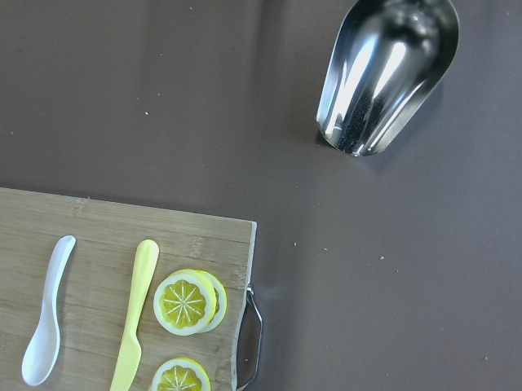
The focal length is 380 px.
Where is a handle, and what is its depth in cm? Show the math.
Pixel: (148, 252)
Opposite edges: (127, 331), (150, 240)
Span in the image = sqrt((150 - 127)^2 + (331 - 240)^2) = 94 px
Real span: about 9.2 cm
Depth = focal length * real span / span in the image = 380 * 9.2 / 94 = 37.2 cm
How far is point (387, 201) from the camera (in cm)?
34.7
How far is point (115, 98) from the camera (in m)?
0.403
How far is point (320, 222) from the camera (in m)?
0.357
